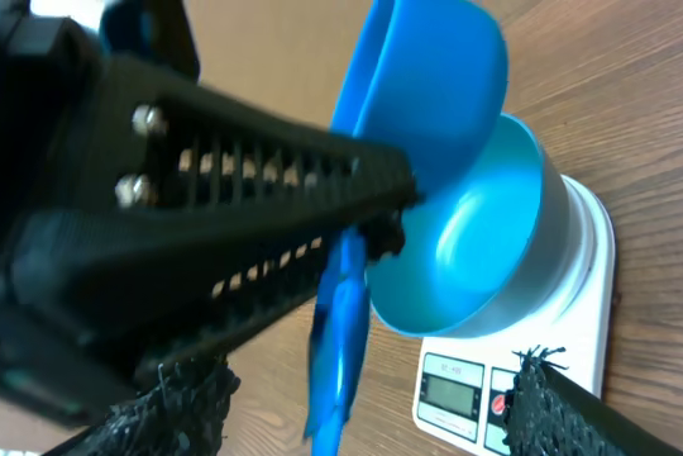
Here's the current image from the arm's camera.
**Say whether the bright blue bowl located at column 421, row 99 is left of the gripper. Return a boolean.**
false

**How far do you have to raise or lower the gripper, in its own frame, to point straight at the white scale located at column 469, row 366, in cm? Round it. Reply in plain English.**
Move 16 cm down.

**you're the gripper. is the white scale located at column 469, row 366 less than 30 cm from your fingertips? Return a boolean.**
true

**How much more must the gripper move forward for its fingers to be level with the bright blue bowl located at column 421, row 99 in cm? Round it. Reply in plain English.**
Around 5 cm forward.

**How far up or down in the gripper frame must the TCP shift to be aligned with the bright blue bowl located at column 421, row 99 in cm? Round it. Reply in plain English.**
Nudge it 6 cm up.

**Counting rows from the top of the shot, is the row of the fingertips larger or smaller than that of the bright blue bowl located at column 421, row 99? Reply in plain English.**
The row number is larger for the fingertips.

